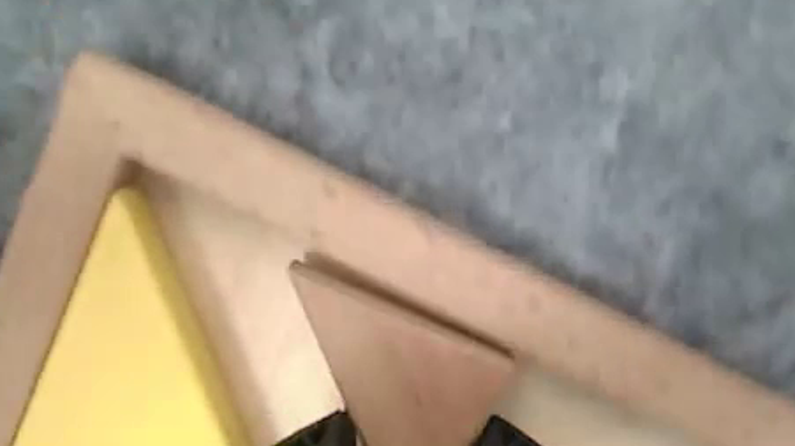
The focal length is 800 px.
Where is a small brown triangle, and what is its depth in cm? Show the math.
Position in the image: (402, 378)
Edges: (349, 409), (493, 347)
Size in the image = sqrt((493 - 349)^2 + (409 - 347)^2) = 157 px
True size ≈ 2.3 cm
Distance = focal length * true size / size in the image = 800 * 2.3 / 157 = 11.7 cm
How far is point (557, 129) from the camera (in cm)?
11.2
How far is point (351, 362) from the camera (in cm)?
11.5
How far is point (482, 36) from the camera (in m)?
0.109
